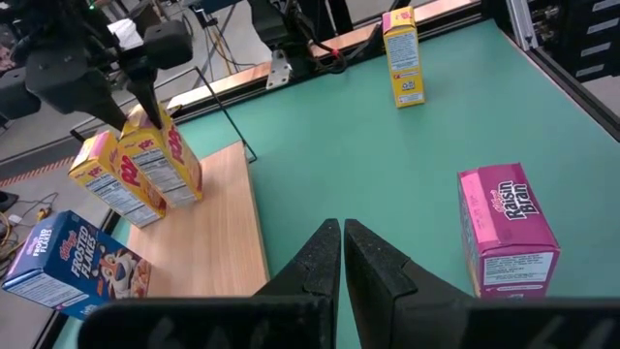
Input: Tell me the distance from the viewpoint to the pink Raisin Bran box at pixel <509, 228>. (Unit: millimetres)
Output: Roughly 188 millimetres.
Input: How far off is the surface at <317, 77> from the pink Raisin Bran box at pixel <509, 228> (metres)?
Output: Roughly 0.524 metres.
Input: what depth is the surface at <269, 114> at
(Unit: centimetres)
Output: Roughly 60.9 centimetres.
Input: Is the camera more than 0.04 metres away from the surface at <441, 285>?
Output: Yes.
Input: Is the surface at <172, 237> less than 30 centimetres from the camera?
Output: No.
